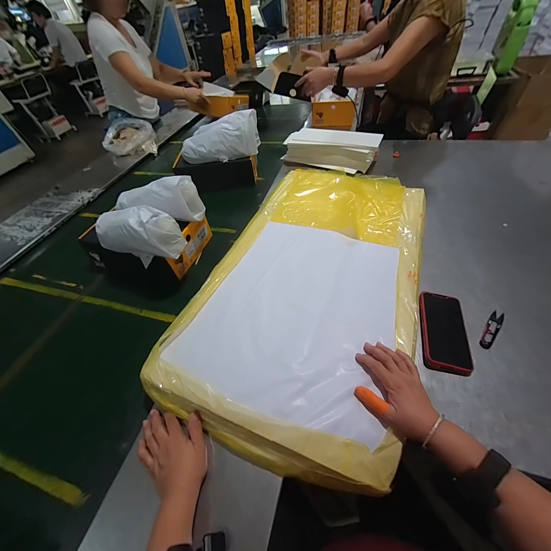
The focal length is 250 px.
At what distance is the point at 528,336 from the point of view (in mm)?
503

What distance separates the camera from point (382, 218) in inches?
27.90

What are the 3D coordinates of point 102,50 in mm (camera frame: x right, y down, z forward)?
(-923, -1200, 1313)

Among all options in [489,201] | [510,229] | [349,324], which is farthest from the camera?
[489,201]

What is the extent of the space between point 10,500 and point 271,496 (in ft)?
1.550

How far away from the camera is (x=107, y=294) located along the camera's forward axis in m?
0.722

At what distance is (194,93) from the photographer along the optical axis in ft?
4.677

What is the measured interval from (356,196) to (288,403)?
603 mm

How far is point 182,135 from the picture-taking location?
1.558 metres

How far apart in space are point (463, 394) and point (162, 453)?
1.743 feet

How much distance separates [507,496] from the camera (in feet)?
0.927

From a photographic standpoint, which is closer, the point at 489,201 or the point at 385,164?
the point at 489,201

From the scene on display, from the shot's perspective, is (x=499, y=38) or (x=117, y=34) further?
(x=499, y=38)

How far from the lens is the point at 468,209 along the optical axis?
804 mm

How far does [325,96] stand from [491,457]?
1568 mm

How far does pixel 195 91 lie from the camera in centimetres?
142.4

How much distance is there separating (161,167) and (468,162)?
1538mm

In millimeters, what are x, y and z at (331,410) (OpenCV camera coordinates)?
(90, 217, 397)

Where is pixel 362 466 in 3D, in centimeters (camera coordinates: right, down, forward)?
(12.5, 27.7, 35.7)

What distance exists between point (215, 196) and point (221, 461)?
92.7cm

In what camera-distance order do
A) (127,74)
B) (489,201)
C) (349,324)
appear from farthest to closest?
(127,74) → (489,201) → (349,324)

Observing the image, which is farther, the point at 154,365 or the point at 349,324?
the point at 349,324

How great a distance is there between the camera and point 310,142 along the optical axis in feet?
3.232
